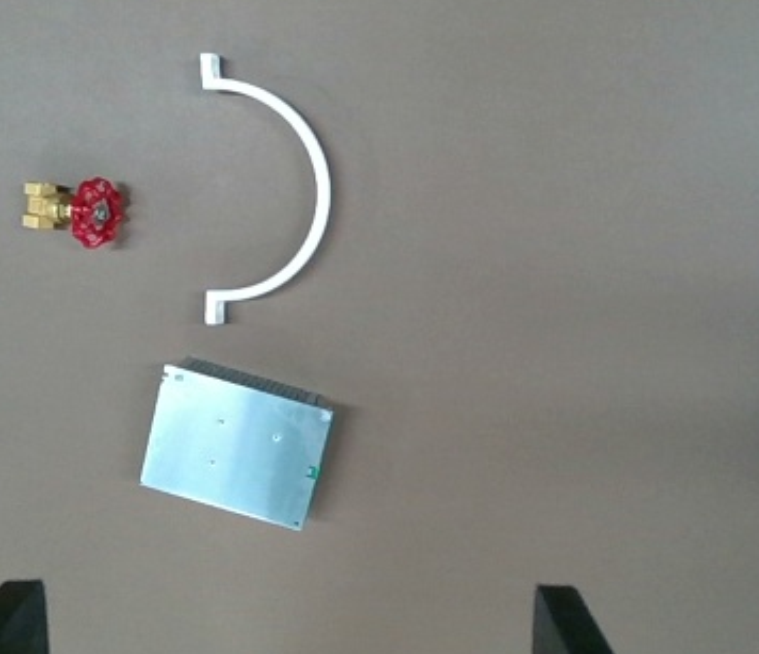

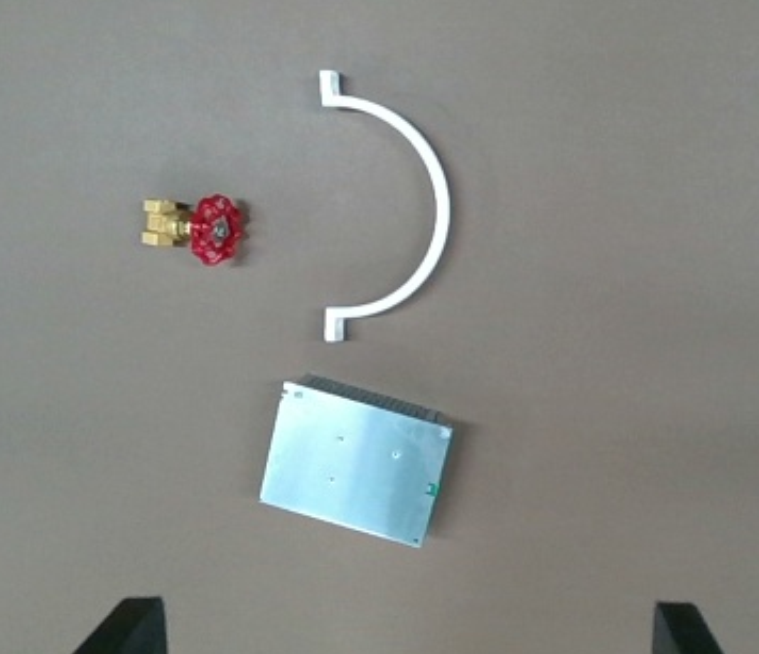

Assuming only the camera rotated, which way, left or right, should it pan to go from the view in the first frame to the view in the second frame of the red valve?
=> left
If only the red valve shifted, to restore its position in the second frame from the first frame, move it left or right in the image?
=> right
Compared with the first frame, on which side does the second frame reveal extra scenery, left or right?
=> left
